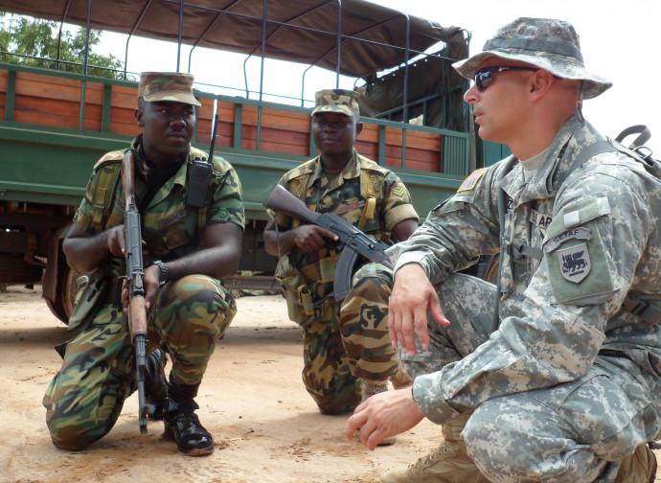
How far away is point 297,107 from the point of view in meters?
5.72

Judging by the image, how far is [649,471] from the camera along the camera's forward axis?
179 cm

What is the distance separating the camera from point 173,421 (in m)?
2.72

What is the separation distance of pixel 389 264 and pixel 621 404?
187 centimetres

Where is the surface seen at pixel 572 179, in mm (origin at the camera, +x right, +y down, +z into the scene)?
(577, -147, 1661)

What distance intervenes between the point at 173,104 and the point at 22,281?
3.22m

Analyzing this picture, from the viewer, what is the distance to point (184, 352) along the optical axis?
2.72 metres

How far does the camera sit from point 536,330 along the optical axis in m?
1.50

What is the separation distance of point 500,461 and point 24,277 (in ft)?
16.2

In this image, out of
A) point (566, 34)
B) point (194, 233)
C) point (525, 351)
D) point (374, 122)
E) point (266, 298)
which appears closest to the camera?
point (525, 351)

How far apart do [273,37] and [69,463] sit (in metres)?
4.92

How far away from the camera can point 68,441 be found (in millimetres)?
2561

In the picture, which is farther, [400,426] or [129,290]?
[129,290]

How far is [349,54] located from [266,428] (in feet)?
15.7

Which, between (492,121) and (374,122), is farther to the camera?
(374,122)

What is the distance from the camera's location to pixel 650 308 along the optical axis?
1.67 meters

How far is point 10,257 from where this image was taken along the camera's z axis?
215 inches

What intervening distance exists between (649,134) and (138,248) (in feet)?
6.04

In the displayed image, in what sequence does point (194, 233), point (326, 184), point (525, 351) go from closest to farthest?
point (525, 351) < point (194, 233) < point (326, 184)

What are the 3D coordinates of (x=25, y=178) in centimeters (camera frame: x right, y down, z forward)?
(-213, -44, 486)

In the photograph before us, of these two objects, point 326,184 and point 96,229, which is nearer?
point 96,229

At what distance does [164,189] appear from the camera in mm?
3062

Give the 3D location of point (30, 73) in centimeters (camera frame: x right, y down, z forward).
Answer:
(-210, -117, 486)
